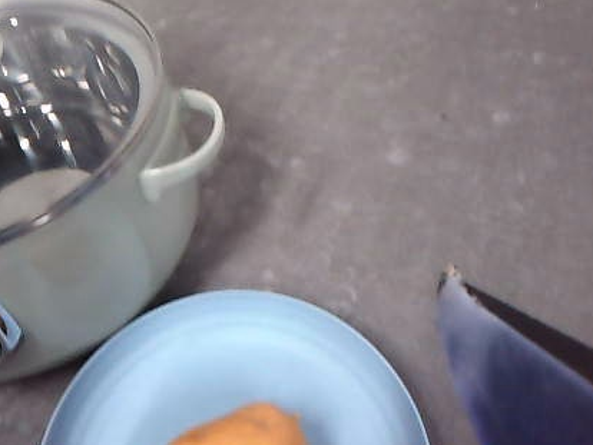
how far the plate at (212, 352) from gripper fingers 27.0 cm
